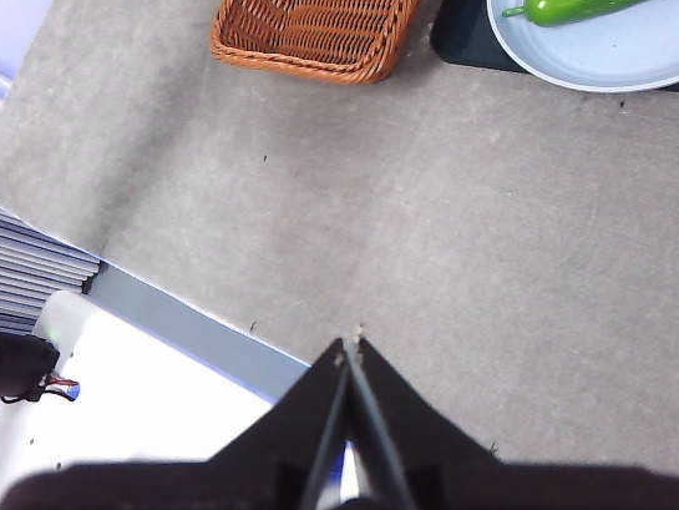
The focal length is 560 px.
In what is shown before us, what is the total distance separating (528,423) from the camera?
359mm

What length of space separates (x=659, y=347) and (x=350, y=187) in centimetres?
25.2

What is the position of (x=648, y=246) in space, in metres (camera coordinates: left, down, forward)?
(-0.194, -0.006, 0.350)

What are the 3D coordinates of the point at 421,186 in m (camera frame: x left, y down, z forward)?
(-0.064, -0.054, 0.437)

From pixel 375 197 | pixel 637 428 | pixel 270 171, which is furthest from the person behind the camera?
pixel 270 171

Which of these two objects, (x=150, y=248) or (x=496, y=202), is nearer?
(x=496, y=202)

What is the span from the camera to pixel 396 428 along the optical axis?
0.089 meters

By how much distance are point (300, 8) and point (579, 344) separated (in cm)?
39.5

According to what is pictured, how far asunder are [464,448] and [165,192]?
1.781 ft

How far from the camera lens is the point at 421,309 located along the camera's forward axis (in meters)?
0.412

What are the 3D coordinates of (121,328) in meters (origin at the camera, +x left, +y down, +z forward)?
(0.211, 0.071, 0.551)

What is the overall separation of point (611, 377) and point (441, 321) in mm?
113

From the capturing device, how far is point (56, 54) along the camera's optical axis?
2.457ft

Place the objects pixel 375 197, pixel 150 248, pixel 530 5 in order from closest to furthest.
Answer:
pixel 530 5
pixel 375 197
pixel 150 248

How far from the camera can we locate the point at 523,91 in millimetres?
418

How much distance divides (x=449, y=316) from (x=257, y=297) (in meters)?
0.173

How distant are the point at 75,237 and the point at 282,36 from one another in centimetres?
31.9

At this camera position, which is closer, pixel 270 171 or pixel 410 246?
pixel 410 246

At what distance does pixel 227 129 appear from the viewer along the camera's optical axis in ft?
1.833

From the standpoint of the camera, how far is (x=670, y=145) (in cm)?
35.9

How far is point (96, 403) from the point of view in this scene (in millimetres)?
542

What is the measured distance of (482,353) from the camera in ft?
1.257

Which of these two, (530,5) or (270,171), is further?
(270,171)
